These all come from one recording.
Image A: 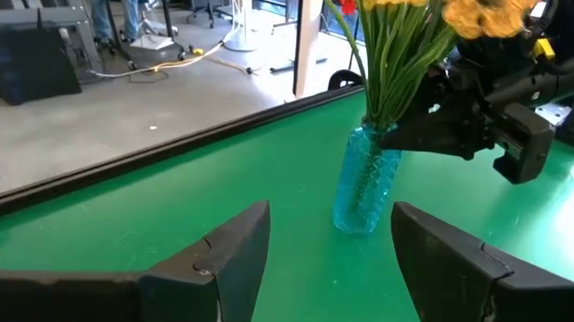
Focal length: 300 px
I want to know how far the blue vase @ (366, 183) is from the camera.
29.3 centimetres
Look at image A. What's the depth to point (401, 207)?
9.5 centimetres
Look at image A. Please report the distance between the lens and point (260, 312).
26.8 centimetres
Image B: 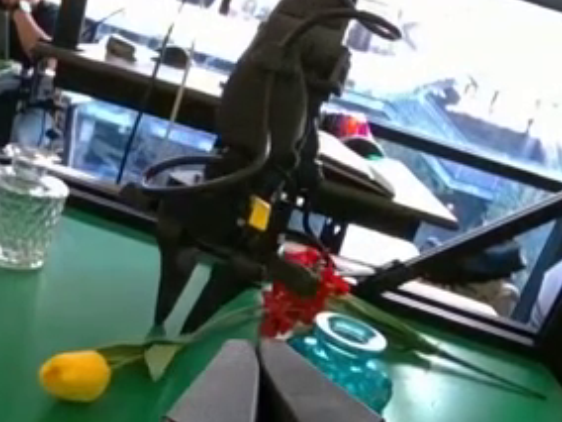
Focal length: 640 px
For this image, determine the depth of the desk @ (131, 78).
106.6 centimetres
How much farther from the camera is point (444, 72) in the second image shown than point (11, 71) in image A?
137.3 centimetres
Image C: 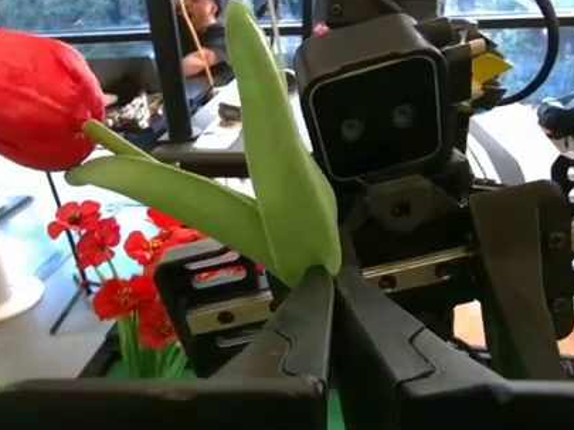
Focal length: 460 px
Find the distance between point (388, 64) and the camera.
14.7 centimetres
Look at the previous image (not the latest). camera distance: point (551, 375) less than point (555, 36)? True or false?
true
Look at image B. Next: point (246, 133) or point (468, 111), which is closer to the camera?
point (246, 133)
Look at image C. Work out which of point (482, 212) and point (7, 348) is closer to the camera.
point (482, 212)
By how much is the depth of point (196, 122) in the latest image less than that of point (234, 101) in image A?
151.1 centimetres
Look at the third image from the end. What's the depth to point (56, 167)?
165.7 centimetres
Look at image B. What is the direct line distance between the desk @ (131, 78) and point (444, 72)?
273.5 centimetres
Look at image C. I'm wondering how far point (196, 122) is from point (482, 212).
86.4 centimetres
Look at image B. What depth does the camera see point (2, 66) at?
206.8 centimetres
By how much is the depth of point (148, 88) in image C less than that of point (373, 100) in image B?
156.8 centimetres
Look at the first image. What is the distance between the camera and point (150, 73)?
280.2 centimetres
